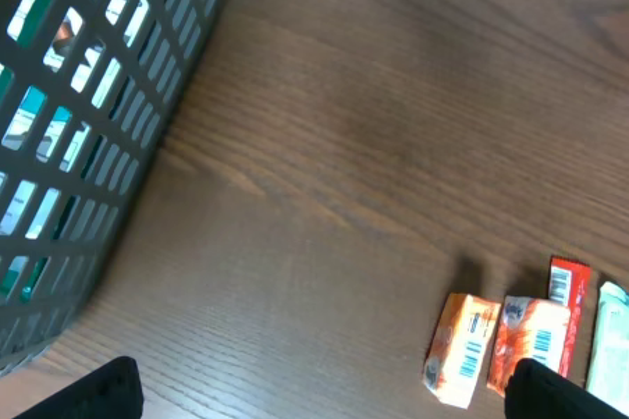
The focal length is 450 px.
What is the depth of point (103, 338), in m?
0.354
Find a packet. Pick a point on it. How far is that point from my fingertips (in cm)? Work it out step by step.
Where the fingertips would meet: at (316, 383), depth ≈ 9.5 cm
Packet: at (471, 313), depth ≈ 30.8 cm
Ahead = object depth - fingertip depth = 30.8 - 9.5 = 21.3 cm
Right of the fingertips ≈ 10.4 cm
Down from the fingertips ≈ 2.8 cm
Total distance = √(ahead² + right² + down²) = √(21.3² + 10.4² + 2.8²) = 23.9 cm
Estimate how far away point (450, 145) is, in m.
0.376
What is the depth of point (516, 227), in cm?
36.9
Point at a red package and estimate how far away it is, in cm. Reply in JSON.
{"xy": [569, 272], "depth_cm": 36.0}
